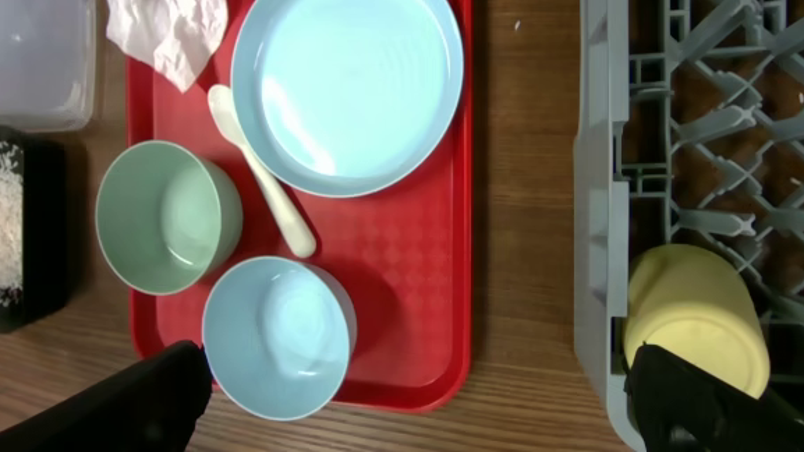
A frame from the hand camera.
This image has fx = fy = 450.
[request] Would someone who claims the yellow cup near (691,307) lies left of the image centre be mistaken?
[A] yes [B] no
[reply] [A] yes
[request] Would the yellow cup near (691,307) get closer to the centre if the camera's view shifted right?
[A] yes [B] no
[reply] [A] yes
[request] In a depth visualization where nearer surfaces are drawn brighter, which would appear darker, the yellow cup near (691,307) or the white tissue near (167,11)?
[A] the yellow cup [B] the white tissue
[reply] [B] the white tissue
